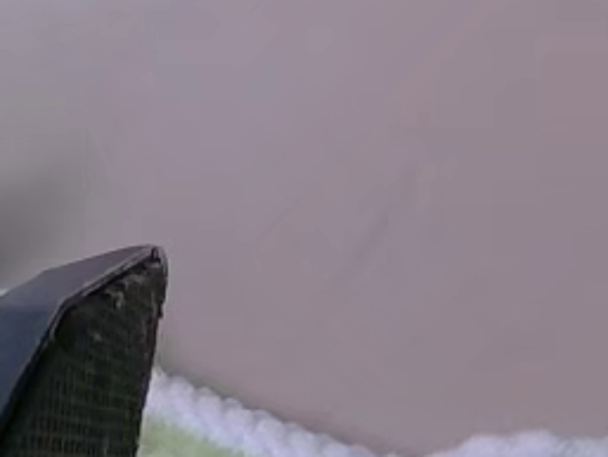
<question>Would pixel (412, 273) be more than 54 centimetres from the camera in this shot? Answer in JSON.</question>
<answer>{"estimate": false}</answer>
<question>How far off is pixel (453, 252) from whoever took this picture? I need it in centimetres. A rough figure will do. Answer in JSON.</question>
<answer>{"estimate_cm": 22}</answer>
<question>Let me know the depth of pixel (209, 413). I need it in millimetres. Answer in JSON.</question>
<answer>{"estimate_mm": 213}</answer>
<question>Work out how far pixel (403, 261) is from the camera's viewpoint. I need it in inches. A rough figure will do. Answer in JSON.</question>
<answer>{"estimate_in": 9}</answer>
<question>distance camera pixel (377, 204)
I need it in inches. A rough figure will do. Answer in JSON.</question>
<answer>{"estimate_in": 10}</answer>
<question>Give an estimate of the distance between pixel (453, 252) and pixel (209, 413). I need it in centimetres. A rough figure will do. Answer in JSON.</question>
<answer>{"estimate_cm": 7}</answer>
